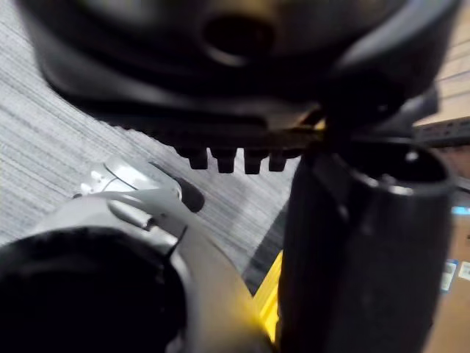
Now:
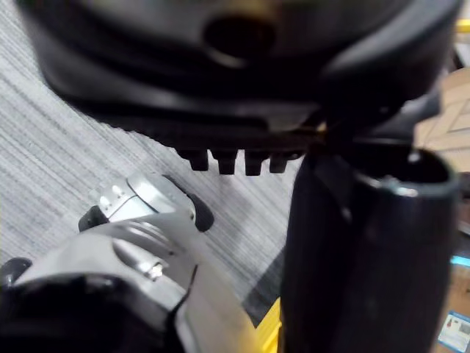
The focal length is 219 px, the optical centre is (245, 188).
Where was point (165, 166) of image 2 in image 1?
[148, 154]
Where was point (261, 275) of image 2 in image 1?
[257, 246]
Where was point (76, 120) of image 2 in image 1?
[46, 116]
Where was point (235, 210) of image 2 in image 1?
[224, 188]
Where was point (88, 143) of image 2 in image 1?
[62, 138]
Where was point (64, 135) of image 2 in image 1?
[36, 133]
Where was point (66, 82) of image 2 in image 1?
on the gripper
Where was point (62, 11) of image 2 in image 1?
on the gripper
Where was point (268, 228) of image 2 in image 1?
[260, 201]
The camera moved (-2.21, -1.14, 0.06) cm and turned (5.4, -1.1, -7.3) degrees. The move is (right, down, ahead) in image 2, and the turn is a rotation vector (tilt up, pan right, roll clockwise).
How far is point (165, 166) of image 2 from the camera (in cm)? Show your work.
In image 1: (148, 154)
Lens distortion: small
With the camera's turn undone = (148, 154) rotated by (-5.4, 1.1, 7.3) degrees = (158, 164)
Disparity in x = 158 − 165 = -7 px, too small to triangulate
Estimated depth ≈ 56.5 cm
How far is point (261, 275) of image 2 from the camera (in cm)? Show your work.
In image 1: (257, 246)
Lens distortion: small
With the camera's turn undone = (257, 246) rotated by (-5.4, 1.1, 7.3) degrees = (253, 270)
Disparity in x = 253 − 261 = -8 px, too small to triangulate
Estimated depth ≈ 69.7 cm
